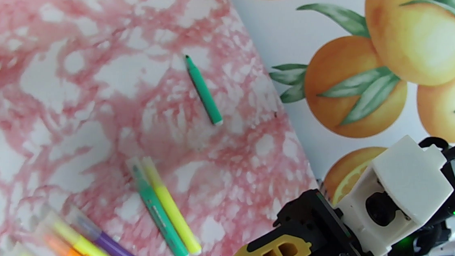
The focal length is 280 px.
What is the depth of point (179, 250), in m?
0.287
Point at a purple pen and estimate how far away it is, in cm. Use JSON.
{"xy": [78, 219], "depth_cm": 20.9}
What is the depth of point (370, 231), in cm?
12.8
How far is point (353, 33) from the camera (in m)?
0.589
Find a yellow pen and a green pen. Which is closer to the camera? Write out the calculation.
Yellow pen: pixel (163, 193), depth ~ 29.5 cm
Green pen: pixel (206, 98), depth ~ 41.9 cm
Depths: 29.5 < 41.9
Answer: yellow pen
